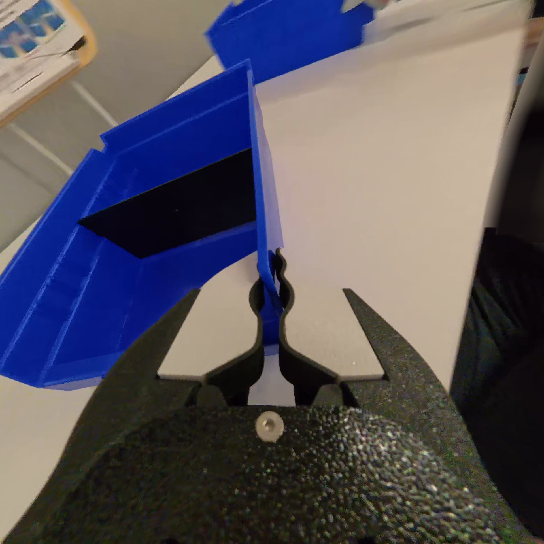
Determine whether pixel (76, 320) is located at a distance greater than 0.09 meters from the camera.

Yep.

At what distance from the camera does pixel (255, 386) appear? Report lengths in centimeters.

Around 17 centimeters.

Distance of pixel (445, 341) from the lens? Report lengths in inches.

6 inches, roughly.

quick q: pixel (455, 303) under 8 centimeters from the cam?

Nope.

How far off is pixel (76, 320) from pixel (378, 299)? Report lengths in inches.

Looks like 10 inches.

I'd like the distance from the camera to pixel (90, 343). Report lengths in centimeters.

The depth is 21 centimeters.

